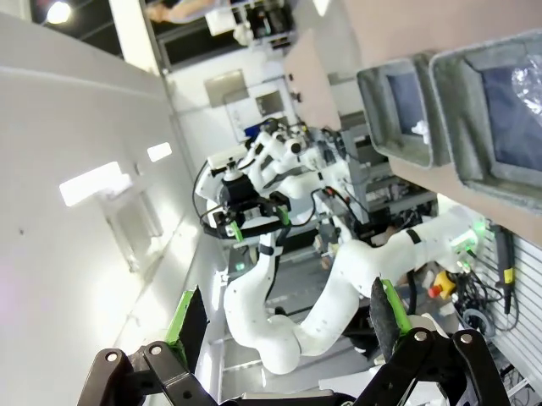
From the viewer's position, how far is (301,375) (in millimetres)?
3675

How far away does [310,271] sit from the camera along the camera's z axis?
5066 mm

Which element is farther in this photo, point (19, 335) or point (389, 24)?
point (19, 335)

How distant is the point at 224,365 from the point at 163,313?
185.2 cm

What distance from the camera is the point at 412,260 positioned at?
76.0cm

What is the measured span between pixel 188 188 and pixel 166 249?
1.875 metres

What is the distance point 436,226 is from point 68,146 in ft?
8.199

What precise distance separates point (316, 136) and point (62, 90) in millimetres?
2203

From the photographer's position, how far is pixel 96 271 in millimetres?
1957

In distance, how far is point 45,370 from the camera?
114.1 centimetres

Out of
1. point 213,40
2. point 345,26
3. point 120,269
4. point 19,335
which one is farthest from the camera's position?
point 213,40

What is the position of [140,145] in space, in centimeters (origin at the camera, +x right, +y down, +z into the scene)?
(-161.7, -84.3, 358.3)

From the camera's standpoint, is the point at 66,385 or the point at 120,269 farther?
the point at 120,269

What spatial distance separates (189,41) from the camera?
5235 millimetres

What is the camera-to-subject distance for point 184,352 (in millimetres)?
109

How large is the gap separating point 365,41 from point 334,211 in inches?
62.38

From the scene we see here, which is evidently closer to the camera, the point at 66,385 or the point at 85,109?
the point at 66,385

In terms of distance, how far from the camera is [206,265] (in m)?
4.457

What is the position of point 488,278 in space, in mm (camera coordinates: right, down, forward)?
(614, 186, 706)

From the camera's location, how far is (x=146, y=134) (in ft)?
12.751

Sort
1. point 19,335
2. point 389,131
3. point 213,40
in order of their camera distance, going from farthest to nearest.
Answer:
point 213,40 > point 19,335 > point 389,131

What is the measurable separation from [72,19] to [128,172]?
11.293 feet

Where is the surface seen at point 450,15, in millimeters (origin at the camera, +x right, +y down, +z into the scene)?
(309, -336, 386)
